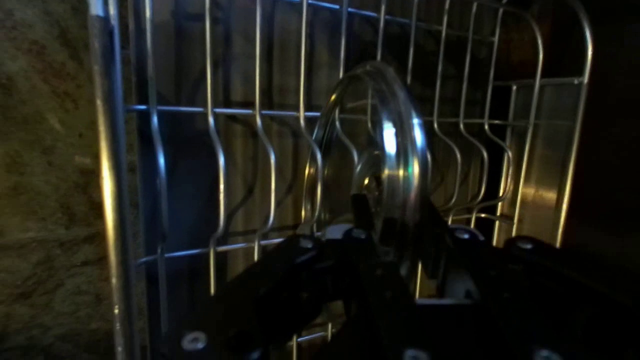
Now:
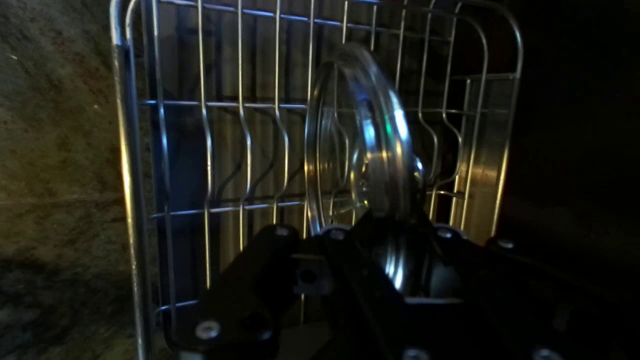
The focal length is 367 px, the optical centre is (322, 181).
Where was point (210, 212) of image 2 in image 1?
[216, 251]
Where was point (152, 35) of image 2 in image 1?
[142, 19]
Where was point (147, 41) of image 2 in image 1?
[135, 27]
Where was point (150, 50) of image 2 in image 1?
[138, 39]
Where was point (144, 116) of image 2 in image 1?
[128, 127]
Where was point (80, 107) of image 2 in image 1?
[39, 114]
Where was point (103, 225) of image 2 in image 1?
[69, 271]
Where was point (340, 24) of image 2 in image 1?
[376, 16]
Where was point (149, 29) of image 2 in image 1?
[137, 11]
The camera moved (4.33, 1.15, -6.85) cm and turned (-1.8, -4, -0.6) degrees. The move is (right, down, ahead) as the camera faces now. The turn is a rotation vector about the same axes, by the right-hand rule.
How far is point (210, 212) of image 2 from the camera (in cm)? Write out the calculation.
In image 1: (216, 251)
Lens distortion: small
Without the rotation = (216, 251) rotated by (1.8, 4, 0.6) degrees = (243, 237)
Disparity in x = 243 - 210 = 33 px
Pixels from centre = 243 - 322 = -79 px
Depth = (focal length · move right - pixels from centre · move ahead) / disparity = (367 · 4.33 - (-79) · (-6.85)) / 33 = (1589.11 - 541.15) / 33 = 1047.96 / 33 = 31.8 cm
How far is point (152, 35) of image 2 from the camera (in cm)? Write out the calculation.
In image 1: (142, 19)
Lens distortion: small
Without the rotation = (142, 19) rotated by (1.8, 4, 0.6) degrees = (172, 9)
Disparity in y = 9 - 35 = -26 px
Pixels from centre = 9 - 181 = -172 px
Depth = (focal length · move down - pixels from centre · move ahead) / disparity = (367 · 1.15 - (-172) · (-6.85)) / (-26) = (422.05 - 1178.2) / (-26) = -756.15 / (-26) = 29.1 cm
